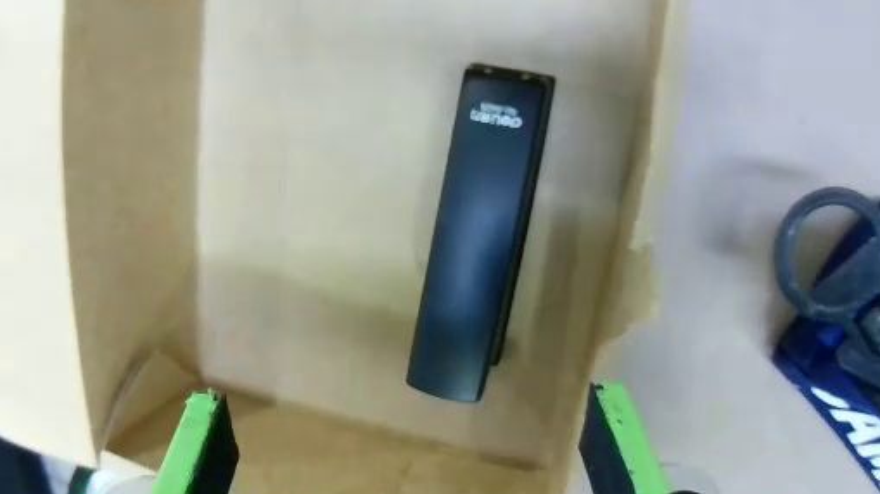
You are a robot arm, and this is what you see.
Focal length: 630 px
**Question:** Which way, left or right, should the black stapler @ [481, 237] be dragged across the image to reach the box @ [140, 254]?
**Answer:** Left

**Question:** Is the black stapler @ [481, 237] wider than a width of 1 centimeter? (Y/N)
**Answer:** Y

